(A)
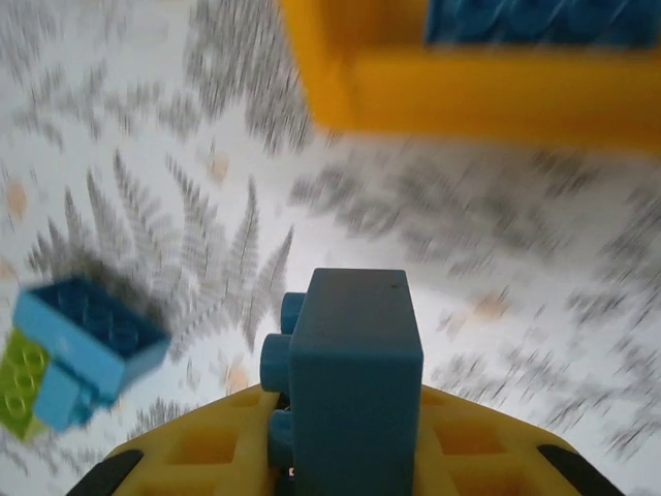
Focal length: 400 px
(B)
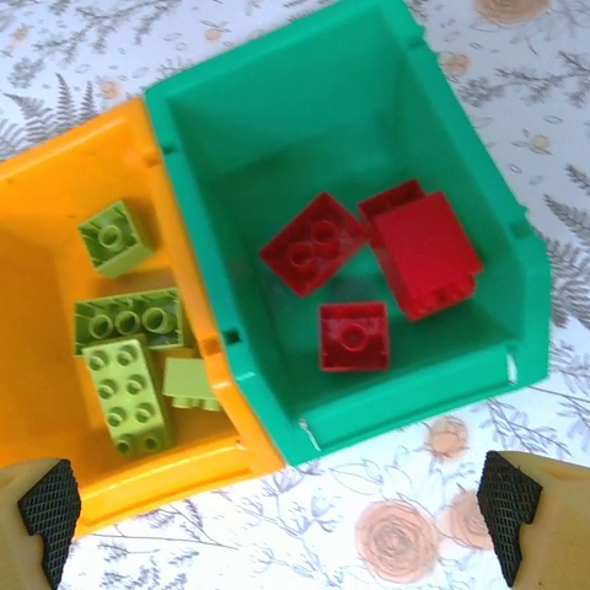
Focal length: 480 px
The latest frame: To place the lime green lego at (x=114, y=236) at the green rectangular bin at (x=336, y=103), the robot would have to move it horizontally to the right in the image.
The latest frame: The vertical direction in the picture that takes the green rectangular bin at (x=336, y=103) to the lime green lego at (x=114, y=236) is down.
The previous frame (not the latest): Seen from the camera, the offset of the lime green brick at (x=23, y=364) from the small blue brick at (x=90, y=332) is 5.2 centimetres to the left, 2.2 centimetres down and 2.9 centimetres forward.
